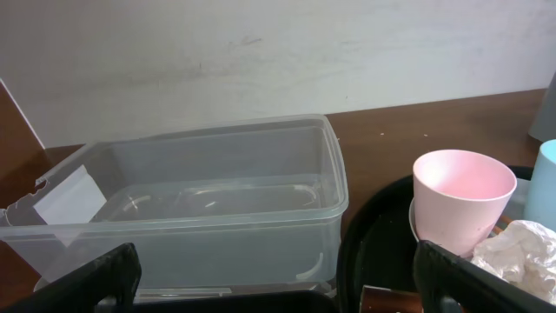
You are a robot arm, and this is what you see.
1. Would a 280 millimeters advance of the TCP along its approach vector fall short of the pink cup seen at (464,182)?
nope
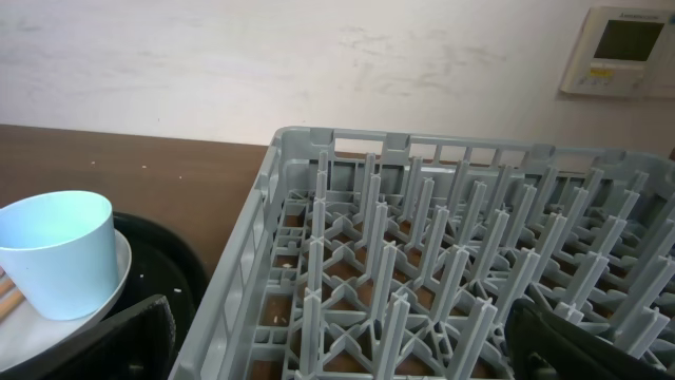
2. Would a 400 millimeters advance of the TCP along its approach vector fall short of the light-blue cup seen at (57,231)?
nope
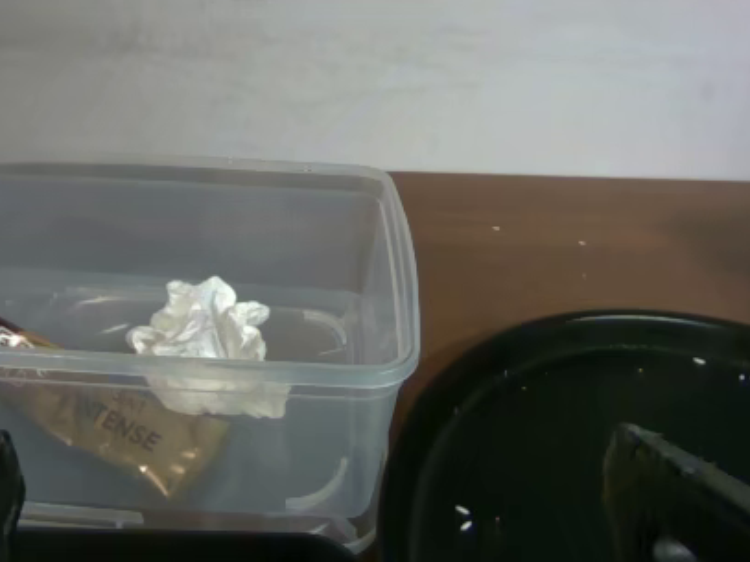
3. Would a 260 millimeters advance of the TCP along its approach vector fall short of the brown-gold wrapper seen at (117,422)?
nope
